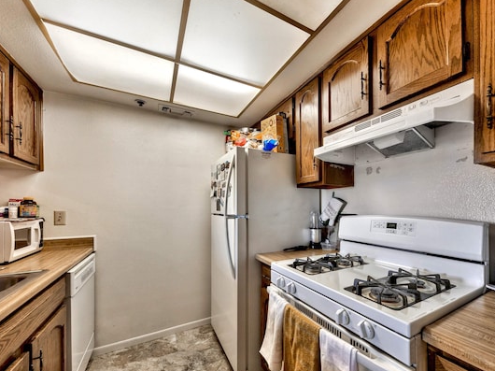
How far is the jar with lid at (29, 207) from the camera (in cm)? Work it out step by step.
Endpoints: (28, 197), (28, 218)
Real span ≈ 15.9 cm
Span in pixels = 218 - 197 = 21 px
Focal length ≈ 230 px
Distance from the camera = focal length × real span / span in pixels = 230 × 15.9 / 21 = 174.1 cm
